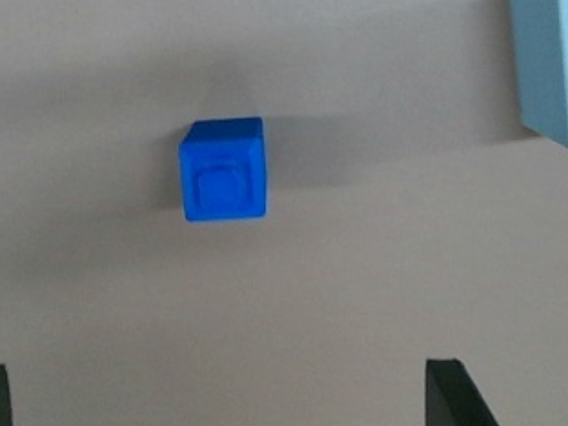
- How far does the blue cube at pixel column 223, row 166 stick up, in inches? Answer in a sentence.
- It's 3.1 inches tall.
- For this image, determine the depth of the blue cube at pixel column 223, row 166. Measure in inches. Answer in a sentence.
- That's 15.0 inches.
